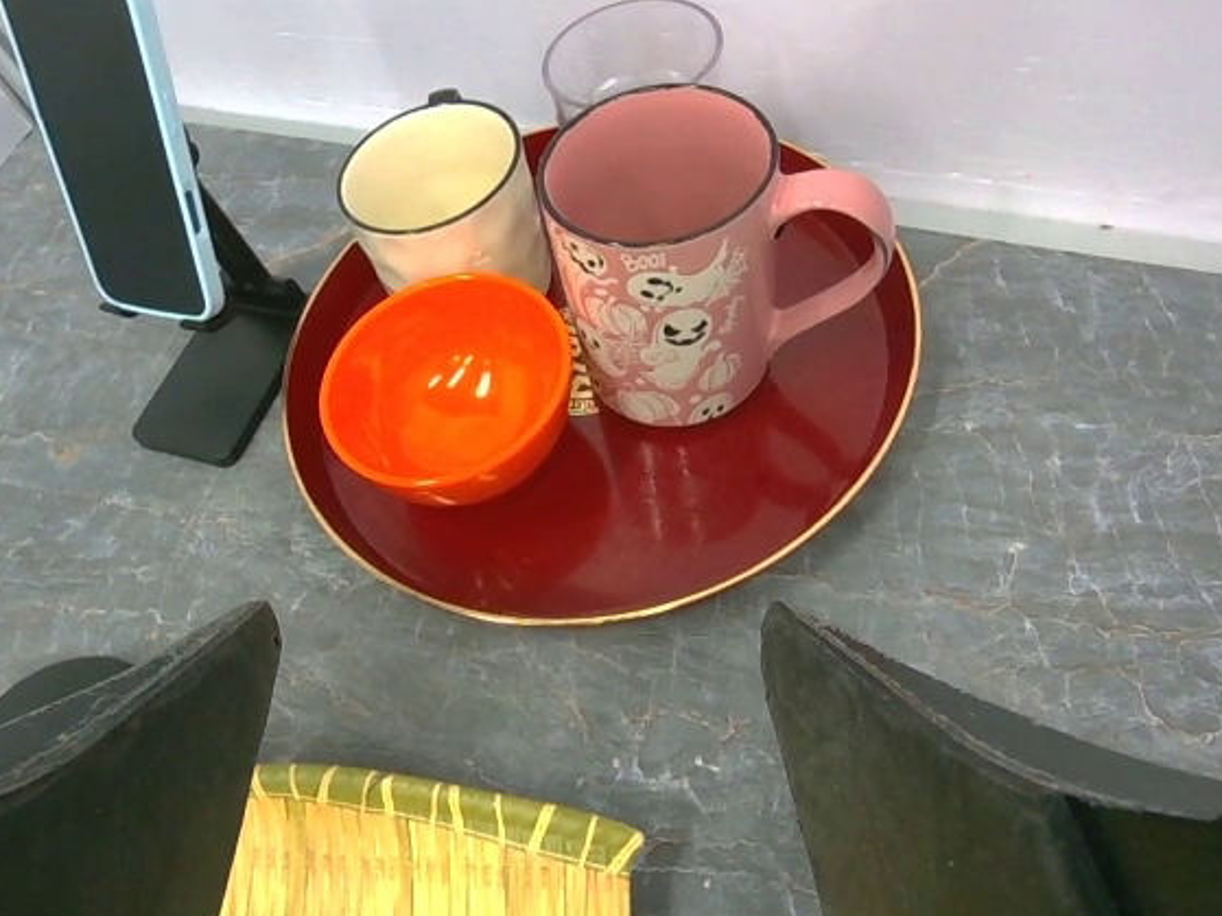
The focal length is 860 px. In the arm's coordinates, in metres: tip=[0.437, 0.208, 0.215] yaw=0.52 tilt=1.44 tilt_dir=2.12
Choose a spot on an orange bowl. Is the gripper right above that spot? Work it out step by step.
Orange bowl: at (442, 390)
Spot straight below the gripper: (626, 828)
Gap right in the picture ≈ -0.070 m
Gap up in the picture ≈ 0.193 m
Picture right, in the arm's axes = (cos(yaw), sin(yaw)) = (cos(0.52), sin(0.52)) = (0.868, 0.497)
Picture up, in the arm's axes = (-sin(yaw), cos(yaw)) = (-0.497, 0.868)
Move = gap right × picture right + gap up × picture up = -0.070 × (0.868, 0.497) + 0.193 × (-0.497, 0.868) = (-0.157, 0.133) m
Goal = tip + move = (0.437, 0.208) + (-0.157, 0.133) = (0.280, 0.341) m
Distance to move = √((-0.157)² + 0.133²) = 0.206 m
Lined up (within 0.02 m)? 0.206 ≥ 0.02, so no
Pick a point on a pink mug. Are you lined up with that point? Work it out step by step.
Pink mug: at (667, 197)
Spot straight below the gripper: (626, 828)
Gap right in the picture ≈ 0.039 m
Gap up in the picture ≈ 0.217 m
Picture right, in the arm's axes = (cos(yaw), sin(yaw)) = (cos(0.52), sin(0.52)) = (0.868, 0.497)
Picture up, in the arm's axes = (-sin(yaw), cos(yaw)) = (-0.497, 0.868)
Move = gap right × picture right + gap up × picture up = 0.039 × (0.868, 0.497) + 0.217 × (-0.497, 0.868) = (-0.074, 0.208) m
Goal = tip + move = (0.437, 0.208) + (-0.074, 0.208) = (0.363, 0.416) m
Distance to move = √((-0.074)² + 0.208²) = 0.221 m
Lined up (within 0.02 m)? 0.221 ≥ 0.02, so no
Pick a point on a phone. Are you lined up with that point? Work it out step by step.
Phone: at (84, 36)
Spot straight below the gripper: (626, 828)
Gap right in the picture ≈ -0.183 m
Gap up in the picture ≈ 0.284 m
Picture right, in the arm's axes = (cos(yaw), sin(yaw)) = (cos(0.52), sin(0.52)) = (0.868, 0.497)
Picture up, in the arm's axes = (-sin(yaw), cos(yaw)) = (-0.497, 0.868)
Move = gap right × picture right + gap up × picture up = -0.183 × (0.868, 0.497) + 0.284 × (-0.497, 0.868) = (-0.300, 0.156) m
Goal = tip + move = (0.437, 0.208) + (-0.300, 0.156) = (0.137, 0.364) m
Distance to move = √((-0.300)² + 0.156²) = 0.338 m
Lined up (within 0.02 m)? 0.338 ≥ 0.02, so no
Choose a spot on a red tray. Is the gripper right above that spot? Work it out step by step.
Red tray: at (637, 521)
Spot straight below the gripper: (626, 828)
Gap right in the picture ≈ 0.011 m
Gap up in the picture ≈ 0.131 m
Picture right, in the arm's axes = (cos(yaw), sin(yaw)) = (cos(0.52), sin(0.52)) = (0.868, 0.497)
Picture up, in the arm's axes = (-sin(yaw), cos(yaw)) = (-0.497, 0.868)
Move = gap right × picture right + gap up × picture up = 0.011 × (0.868, 0.497) + 0.131 × (-0.497, 0.868) = (-0.056, 0.119) m
Goal = tip + move = (0.437, 0.208) + (-0.056, 0.119) = (0.381, 0.327) m
Distance to move = √((-0.056)² + 0.119²) = 0.132 m
Lined up (within 0.02 m)? 0.132 ≥ 0.02, so no
